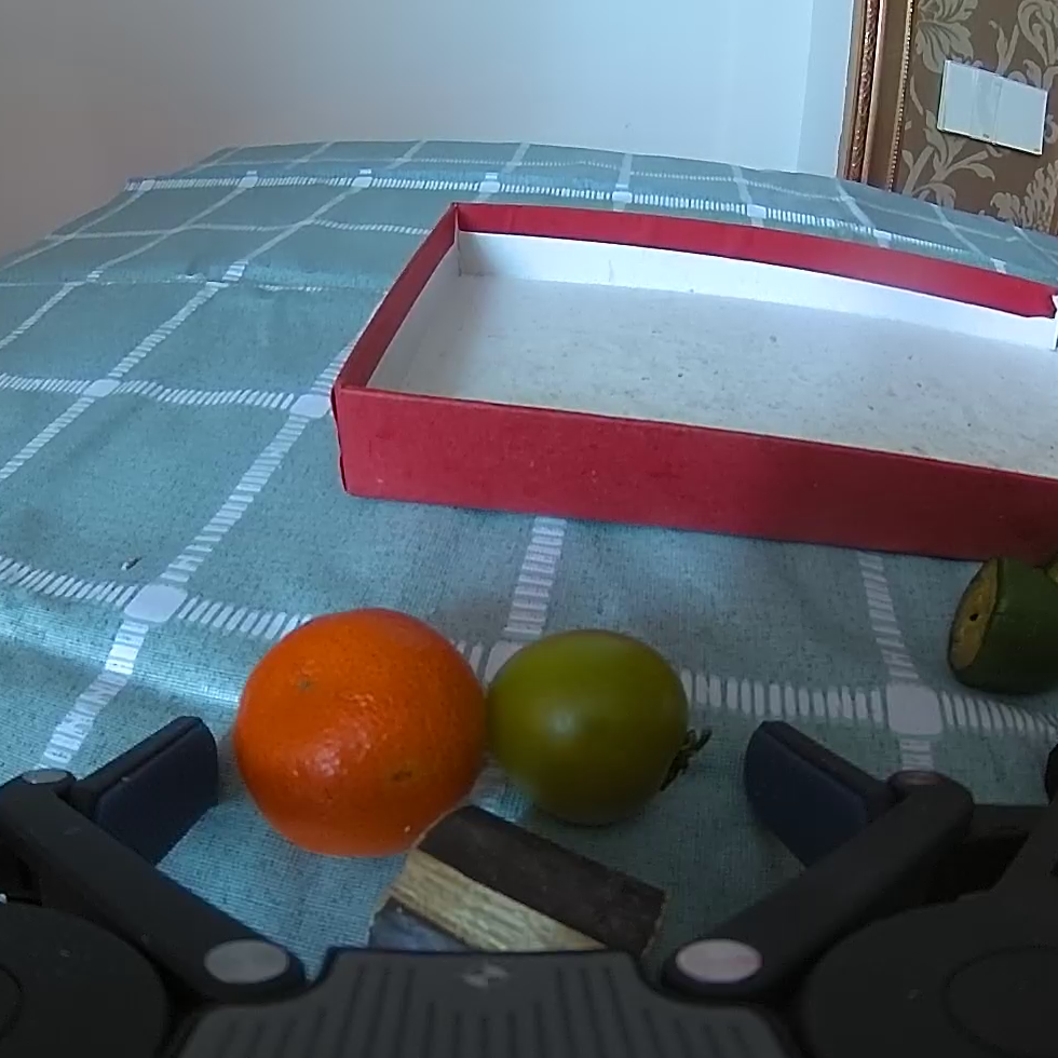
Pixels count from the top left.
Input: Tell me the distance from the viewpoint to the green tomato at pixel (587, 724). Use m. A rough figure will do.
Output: 0.13 meters
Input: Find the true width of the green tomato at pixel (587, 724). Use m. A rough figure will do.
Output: 0.03 meters
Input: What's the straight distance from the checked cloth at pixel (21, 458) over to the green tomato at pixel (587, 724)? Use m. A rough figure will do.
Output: 0.21 meters
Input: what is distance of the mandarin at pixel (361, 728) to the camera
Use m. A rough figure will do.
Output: 0.12 meters
